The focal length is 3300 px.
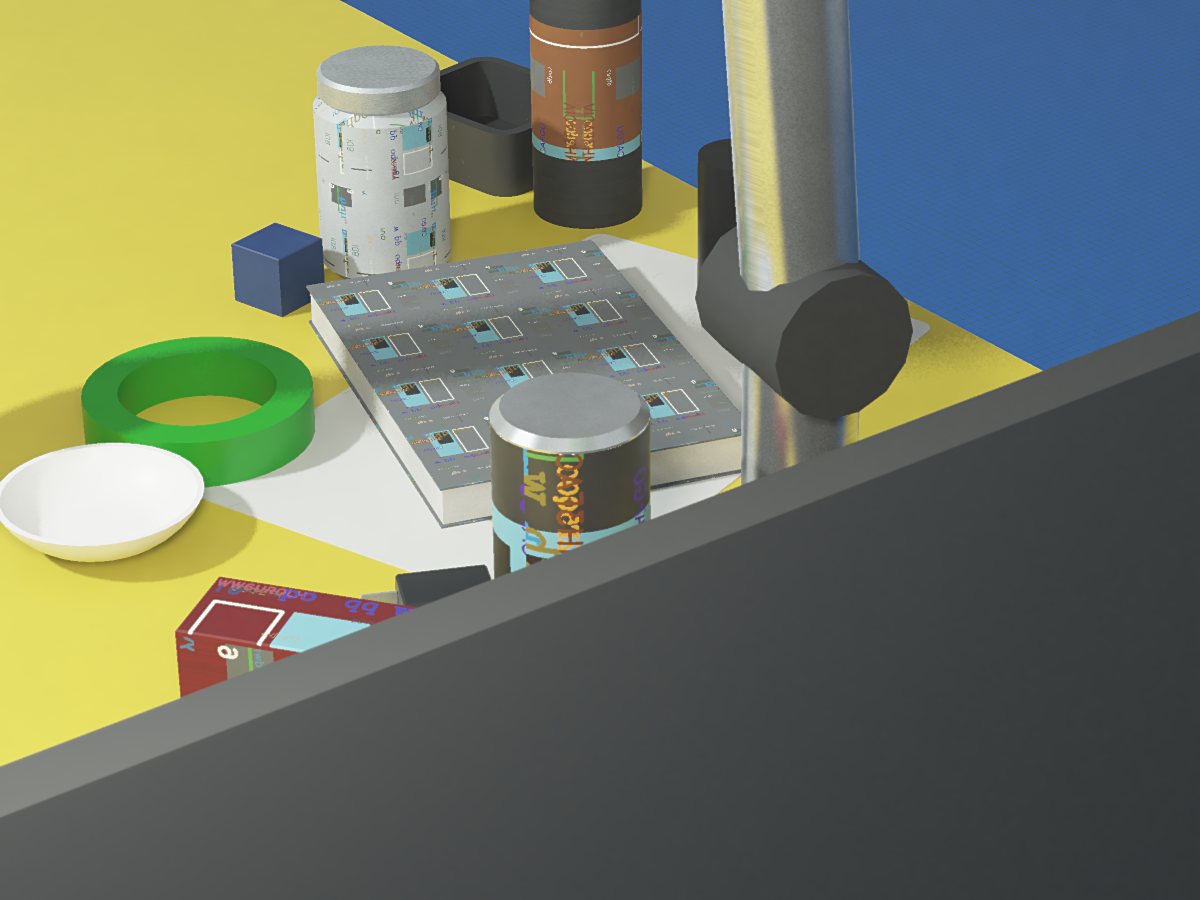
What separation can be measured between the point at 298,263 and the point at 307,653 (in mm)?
848

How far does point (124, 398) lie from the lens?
1589 mm

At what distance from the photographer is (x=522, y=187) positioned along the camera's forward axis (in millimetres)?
1829

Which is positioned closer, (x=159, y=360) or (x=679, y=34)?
(x=159, y=360)

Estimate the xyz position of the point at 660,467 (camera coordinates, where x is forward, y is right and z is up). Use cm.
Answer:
(153.3, 2.8, -0.8)

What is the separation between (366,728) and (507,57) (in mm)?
3211

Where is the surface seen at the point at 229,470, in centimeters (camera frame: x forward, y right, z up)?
(153.9, -17.3, -1.0)

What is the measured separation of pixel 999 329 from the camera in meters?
3.361

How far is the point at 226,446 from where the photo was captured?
1.533m

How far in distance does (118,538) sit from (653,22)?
2.708 meters

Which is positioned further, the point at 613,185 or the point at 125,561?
the point at 613,185

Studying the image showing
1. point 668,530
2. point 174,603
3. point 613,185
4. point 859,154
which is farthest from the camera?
point 859,154

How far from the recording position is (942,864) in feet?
3.393

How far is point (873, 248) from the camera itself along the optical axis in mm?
3534

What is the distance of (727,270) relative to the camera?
1367 mm

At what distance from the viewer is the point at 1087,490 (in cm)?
100.6

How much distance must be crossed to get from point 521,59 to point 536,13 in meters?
2.287
